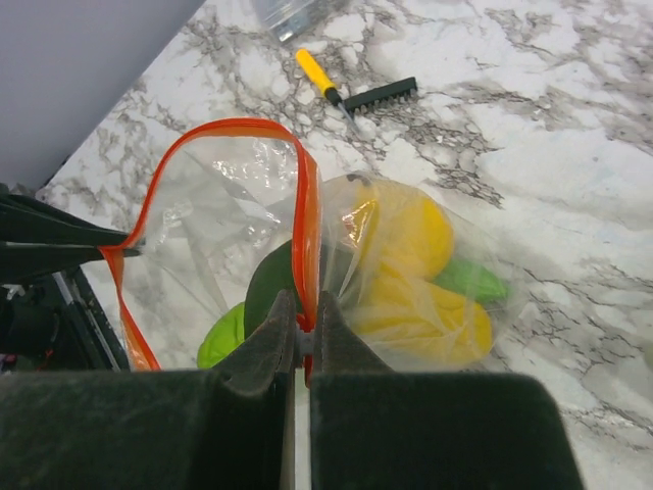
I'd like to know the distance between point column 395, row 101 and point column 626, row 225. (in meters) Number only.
0.237

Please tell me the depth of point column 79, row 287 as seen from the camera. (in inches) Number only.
20.5

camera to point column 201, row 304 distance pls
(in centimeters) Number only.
43.4

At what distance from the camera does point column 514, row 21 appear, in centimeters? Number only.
39.2

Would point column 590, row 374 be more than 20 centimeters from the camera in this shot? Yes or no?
yes

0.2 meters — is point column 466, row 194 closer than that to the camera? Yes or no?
no

